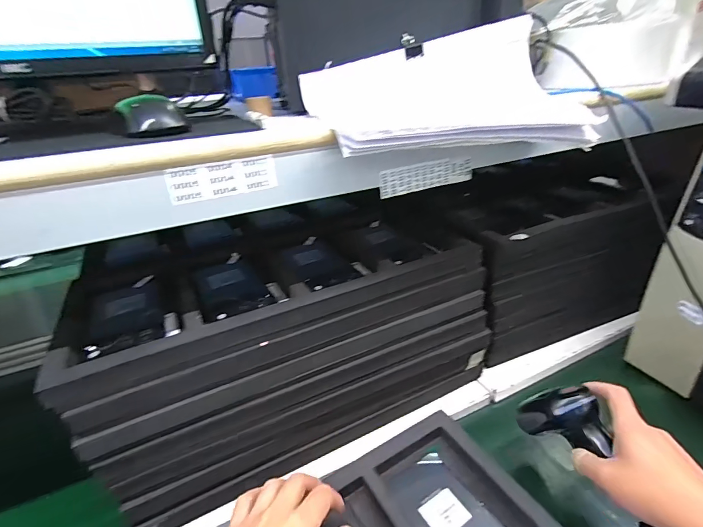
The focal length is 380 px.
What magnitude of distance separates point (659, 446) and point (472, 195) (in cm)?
46.7

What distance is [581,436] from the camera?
0.42m

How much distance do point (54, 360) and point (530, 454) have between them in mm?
588

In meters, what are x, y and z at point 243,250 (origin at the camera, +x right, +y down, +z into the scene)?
(-0.163, -0.019, 0.571)

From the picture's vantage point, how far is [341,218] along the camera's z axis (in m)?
0.67

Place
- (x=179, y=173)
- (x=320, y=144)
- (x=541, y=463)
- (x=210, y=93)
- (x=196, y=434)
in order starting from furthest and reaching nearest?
(x=210, y=93), (x=541, y=463), (x=196, y=434), (x=320, y=144), (x=179, y=173)

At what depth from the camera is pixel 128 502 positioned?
1.238ft

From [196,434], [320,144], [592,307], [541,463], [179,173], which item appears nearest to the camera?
[179,173]

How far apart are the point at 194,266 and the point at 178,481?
0.861 feet

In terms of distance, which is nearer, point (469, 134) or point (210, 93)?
point (469, 134)

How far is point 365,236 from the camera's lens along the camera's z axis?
23.23 inches

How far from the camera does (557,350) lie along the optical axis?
2.187 feet

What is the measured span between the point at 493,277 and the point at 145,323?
17.95 inches

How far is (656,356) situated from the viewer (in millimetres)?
569

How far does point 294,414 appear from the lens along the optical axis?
47.3 cm

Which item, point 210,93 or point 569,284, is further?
point 210,93

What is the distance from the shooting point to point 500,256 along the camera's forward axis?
532 mm

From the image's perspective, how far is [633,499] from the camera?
34.4 cm

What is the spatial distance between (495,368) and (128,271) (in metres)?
0.59

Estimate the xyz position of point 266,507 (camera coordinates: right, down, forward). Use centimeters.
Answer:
(-7.4, 21.4, 33.1)

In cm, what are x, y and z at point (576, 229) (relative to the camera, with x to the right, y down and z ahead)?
(30.8, -4.6, 51.7)

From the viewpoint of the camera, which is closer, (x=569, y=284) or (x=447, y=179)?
(x=447, y=179)

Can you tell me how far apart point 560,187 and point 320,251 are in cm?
52.1
